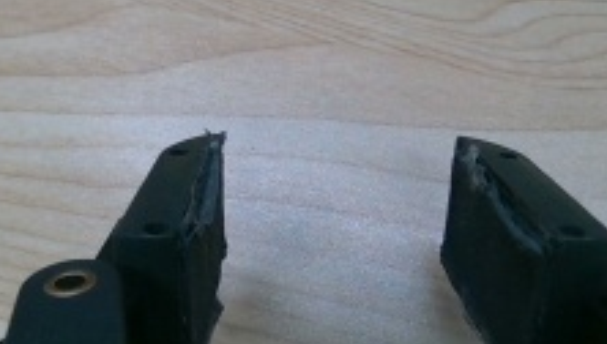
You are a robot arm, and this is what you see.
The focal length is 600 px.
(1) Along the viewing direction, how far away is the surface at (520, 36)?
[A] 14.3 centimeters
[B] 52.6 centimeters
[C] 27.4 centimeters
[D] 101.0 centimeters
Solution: A
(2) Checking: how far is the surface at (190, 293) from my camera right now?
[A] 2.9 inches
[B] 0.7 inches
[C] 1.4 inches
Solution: A
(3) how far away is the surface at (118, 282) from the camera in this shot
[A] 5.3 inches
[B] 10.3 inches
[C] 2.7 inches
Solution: C
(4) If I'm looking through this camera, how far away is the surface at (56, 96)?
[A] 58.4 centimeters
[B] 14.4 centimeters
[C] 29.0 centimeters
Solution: B
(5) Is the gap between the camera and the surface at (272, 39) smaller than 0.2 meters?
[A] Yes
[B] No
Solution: A
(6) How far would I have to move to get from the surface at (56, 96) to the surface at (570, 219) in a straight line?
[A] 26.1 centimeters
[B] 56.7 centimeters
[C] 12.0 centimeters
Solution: C
